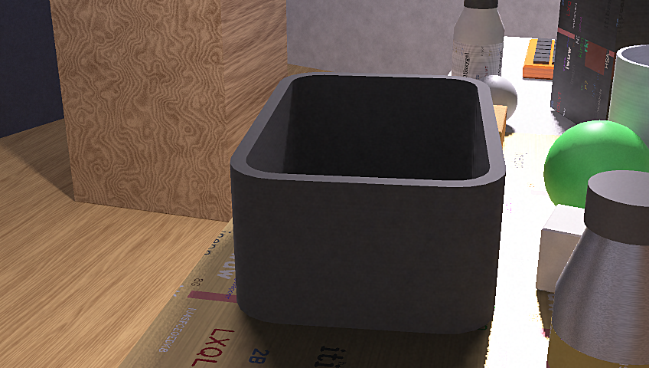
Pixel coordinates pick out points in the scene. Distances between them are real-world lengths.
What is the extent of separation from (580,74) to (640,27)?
0.234ft

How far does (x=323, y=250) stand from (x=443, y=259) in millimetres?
58

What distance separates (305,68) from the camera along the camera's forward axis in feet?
15.20

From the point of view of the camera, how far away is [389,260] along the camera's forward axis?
0.41m

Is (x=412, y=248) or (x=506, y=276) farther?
(x=506, y=276)

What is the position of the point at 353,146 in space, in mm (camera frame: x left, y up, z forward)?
(-20, 27, 595)

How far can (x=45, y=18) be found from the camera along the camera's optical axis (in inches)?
143.00

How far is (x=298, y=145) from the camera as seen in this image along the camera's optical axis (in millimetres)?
589

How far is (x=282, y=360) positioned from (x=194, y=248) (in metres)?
2.25

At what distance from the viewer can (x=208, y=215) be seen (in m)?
2.80

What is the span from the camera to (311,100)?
0.58 m

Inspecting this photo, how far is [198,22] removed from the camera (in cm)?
255.1

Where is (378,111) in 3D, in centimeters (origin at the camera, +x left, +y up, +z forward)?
(-3.7, 5.0, 58.3)

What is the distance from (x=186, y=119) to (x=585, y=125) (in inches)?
88.77

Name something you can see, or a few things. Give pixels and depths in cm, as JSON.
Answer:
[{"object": "bin", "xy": [370, 224], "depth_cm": 40.4}]

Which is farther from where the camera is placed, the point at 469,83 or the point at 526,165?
the point at 526,165

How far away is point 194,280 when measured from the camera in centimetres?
47.4
